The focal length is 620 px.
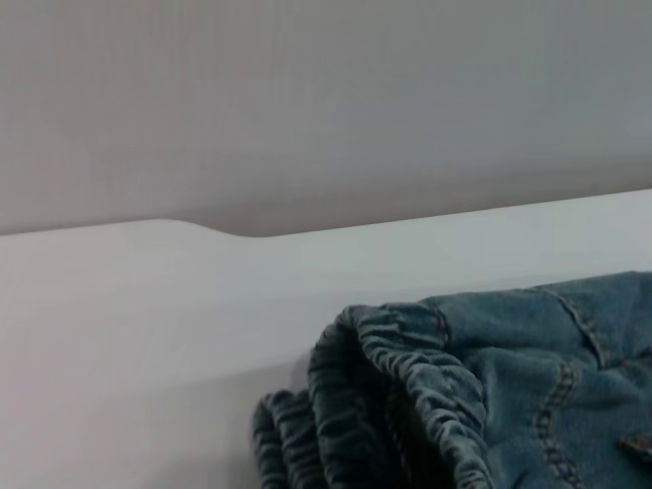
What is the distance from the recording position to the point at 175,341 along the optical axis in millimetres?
294

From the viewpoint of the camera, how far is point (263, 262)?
33.7cm

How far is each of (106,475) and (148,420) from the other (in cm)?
2.7

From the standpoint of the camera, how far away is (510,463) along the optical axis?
0.866 ft

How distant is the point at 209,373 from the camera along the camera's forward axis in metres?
0.283

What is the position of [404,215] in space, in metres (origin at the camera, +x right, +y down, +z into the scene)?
(0.056, -0.021, 0.407)

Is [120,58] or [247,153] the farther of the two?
[247,153]

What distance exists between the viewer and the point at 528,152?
39.7 centimetres

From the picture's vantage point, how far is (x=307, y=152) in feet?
1.133

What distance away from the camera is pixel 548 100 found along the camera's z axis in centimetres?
36.9

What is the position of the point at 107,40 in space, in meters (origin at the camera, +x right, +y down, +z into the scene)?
(-0.091, -0.090, 0.271)

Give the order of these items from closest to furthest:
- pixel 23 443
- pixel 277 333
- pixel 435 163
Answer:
pixel 23 443, pixel 277 333, pixel 435 163

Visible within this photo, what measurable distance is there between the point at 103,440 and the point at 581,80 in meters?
0.318

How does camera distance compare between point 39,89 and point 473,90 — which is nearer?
point 39,89

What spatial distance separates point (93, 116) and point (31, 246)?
0.081 meters

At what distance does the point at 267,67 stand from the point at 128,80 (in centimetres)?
6.5

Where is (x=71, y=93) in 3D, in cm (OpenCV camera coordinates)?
(-11.2, -7.0, 28.4)

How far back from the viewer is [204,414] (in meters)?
0.269

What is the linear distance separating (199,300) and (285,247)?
0.199 ft

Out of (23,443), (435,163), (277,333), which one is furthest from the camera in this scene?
(435,163)

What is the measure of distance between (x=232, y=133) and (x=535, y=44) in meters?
0.169

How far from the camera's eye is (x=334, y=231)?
1.189 ft

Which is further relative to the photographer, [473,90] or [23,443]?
[473,90]
